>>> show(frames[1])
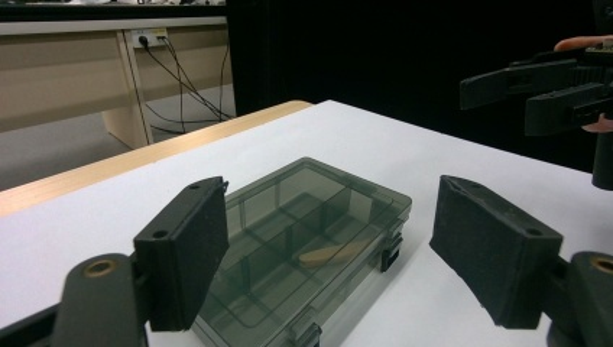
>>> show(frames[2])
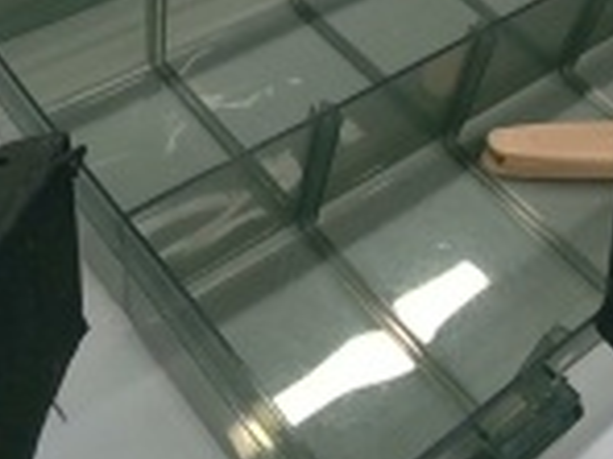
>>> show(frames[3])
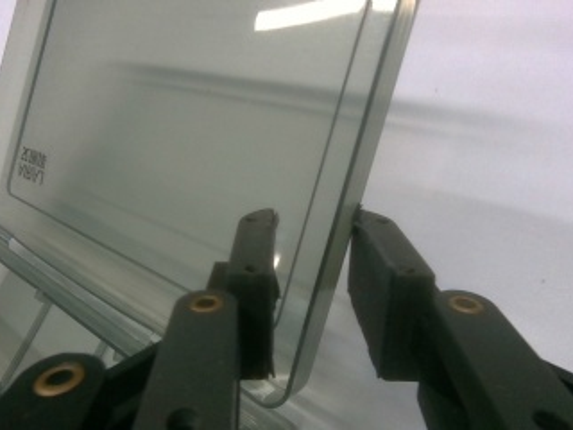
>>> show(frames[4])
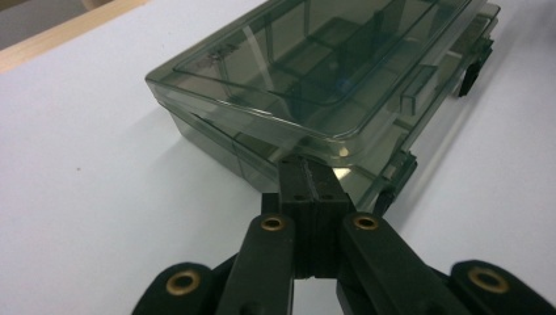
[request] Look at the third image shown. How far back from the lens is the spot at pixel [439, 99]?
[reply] 0.155 metres
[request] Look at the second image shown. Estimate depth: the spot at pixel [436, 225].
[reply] 0.221 metres
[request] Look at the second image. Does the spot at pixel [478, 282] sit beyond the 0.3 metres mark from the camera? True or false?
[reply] false
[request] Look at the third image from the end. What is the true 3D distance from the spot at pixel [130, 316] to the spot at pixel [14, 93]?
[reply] 0.053 metres
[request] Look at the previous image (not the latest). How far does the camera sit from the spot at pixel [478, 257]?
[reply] 0.129 metres
